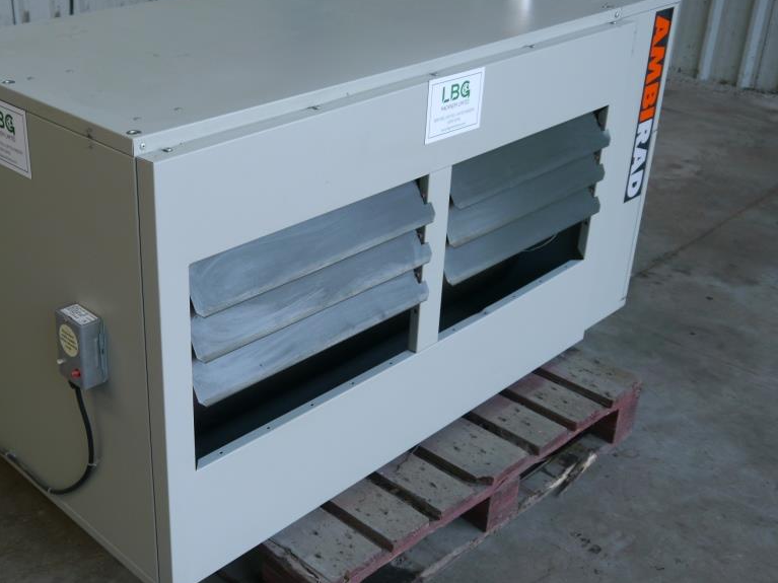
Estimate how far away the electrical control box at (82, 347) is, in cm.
156.0
